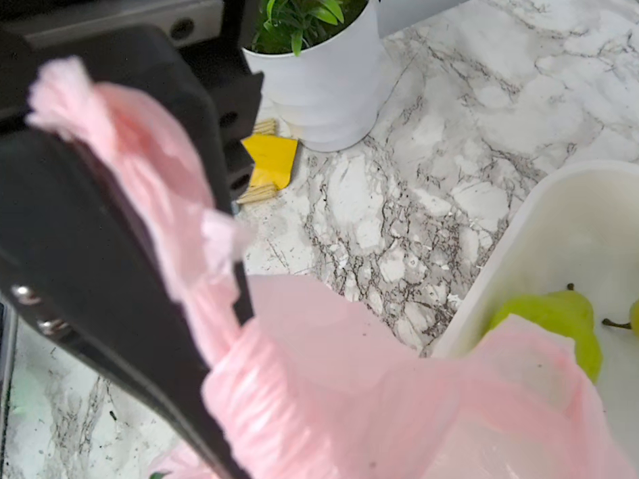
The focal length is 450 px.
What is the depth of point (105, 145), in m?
0.062
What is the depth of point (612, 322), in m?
0.331
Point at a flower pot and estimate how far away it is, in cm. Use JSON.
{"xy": [326, 86], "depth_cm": 38.8}
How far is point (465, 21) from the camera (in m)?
0.517
